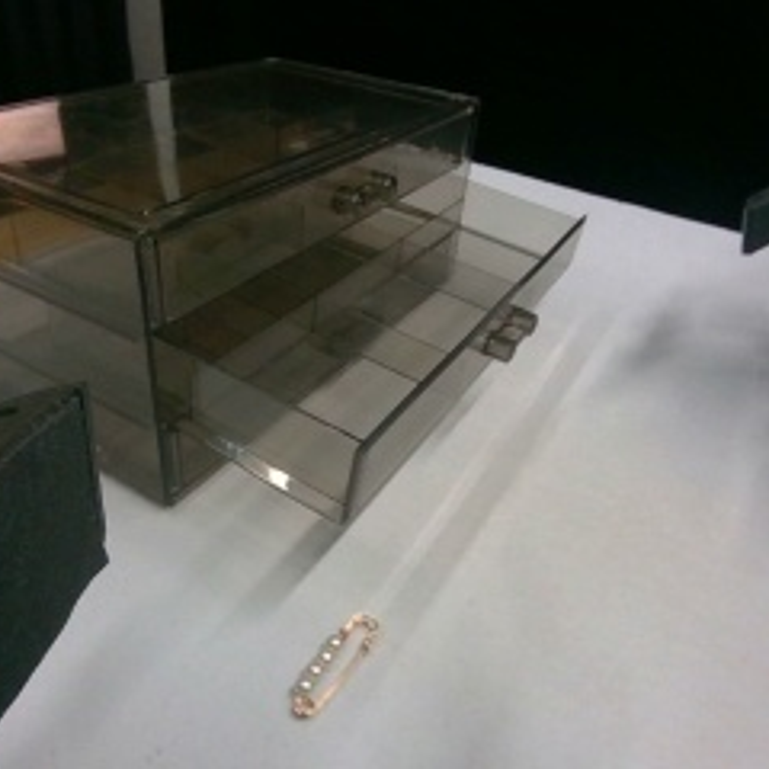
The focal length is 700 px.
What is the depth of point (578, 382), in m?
0.34
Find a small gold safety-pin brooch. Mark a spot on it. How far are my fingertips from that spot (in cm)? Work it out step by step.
Where the fingertips would meet: at (438, 424), depth ≈ 11.2 cm
Small gold safety-pin brooch: at (334, 664), depth ≈ 20.3 cm
Forward = object depth - fingertip depth = 20.3 - 11.2 = 9.1 cm
Right of the fingertips ≈ -2.2 cm
Down from the fingertips ≈ 7.6 cm
Straight-line distance = √(forward² + right² + down²) = √(9.1² + (-2.2)² + 7.6²) = 12.1 cm
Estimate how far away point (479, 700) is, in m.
0.20
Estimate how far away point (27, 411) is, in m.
0.08
